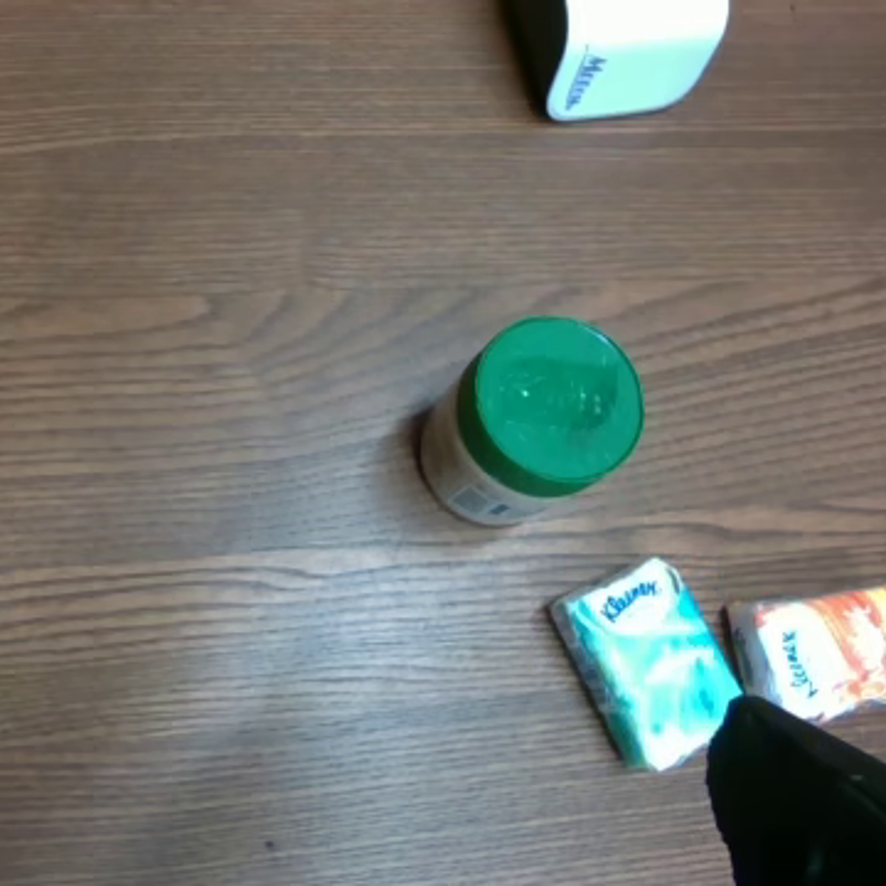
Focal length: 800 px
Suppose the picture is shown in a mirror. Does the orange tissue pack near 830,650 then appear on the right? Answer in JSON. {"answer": "no"}
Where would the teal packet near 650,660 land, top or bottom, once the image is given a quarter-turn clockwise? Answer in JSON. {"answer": "bottom"}
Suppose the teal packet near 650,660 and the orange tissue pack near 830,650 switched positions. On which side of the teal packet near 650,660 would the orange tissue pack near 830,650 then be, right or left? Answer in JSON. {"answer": "left"}
